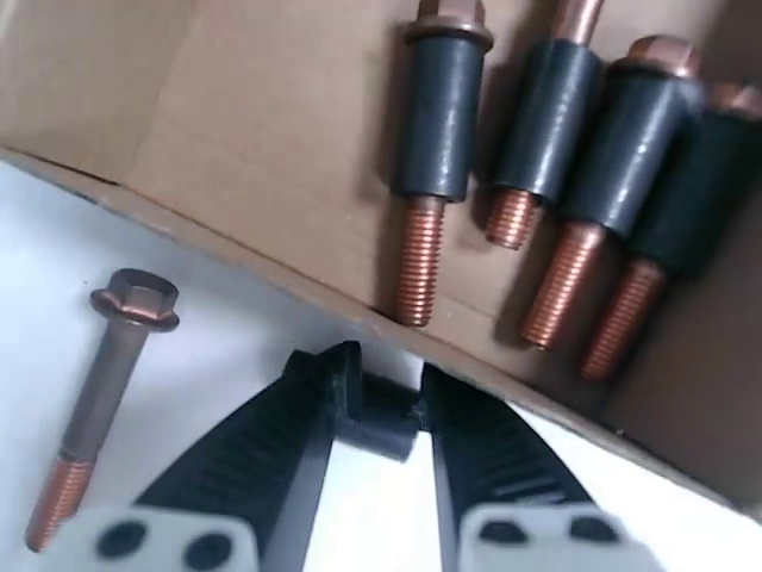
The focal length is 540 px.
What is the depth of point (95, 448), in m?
0.13
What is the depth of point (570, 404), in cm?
13.4
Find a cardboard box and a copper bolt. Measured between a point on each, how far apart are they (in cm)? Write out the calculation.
Cardboard box: at (229, 124), depth ≈ 12.9 cm
Copper bolt: at (575, 256), depth ≈ 12.1 cm
Offset in the image plane ≈ 8.6 cm
Depth offset = 12.9 - 12.1 = 0.8 cm
Total distance = √(offset in the image plane² + depth offset²) = √(8.6² + 0.8²) = 8.6 cm
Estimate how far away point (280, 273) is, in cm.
11.1
